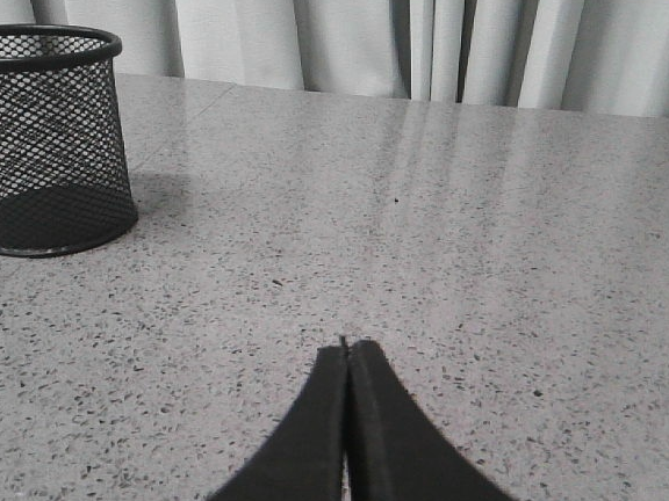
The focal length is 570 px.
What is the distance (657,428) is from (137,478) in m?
0.179

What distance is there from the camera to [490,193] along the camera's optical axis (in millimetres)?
384

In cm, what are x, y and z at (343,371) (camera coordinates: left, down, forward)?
(-0.2, 2.1, 9.9)

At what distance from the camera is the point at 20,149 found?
0.872 feet

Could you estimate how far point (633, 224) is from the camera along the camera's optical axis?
352 millimetres

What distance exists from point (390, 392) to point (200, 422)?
128mm

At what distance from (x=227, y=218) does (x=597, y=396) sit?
0.703 ft

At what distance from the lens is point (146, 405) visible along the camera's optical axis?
0.207 m

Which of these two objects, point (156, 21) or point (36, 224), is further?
point (156, 21)

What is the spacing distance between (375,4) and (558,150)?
25.1 cm

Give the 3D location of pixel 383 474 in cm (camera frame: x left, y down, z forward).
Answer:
(-0.6, 2.7, 7.0)

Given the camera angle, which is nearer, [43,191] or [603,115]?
[43,191]

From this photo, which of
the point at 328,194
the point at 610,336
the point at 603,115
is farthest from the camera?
the point at 603,115

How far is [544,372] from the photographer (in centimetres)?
22.9

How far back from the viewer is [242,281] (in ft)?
0.913

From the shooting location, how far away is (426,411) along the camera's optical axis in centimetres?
21.0

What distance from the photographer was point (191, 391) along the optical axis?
0.214 meters

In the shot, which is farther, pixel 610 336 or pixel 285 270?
pixel 285 270

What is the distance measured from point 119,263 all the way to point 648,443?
0.792 feet

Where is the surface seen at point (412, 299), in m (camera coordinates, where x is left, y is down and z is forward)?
(-0.037, 0.024, 0.270)

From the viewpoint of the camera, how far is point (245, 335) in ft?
0.796

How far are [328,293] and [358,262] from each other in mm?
34

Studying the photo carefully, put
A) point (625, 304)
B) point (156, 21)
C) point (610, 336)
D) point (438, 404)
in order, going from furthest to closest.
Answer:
point (156, 21), point (625, 304), point (610, 336), point (438, 404)
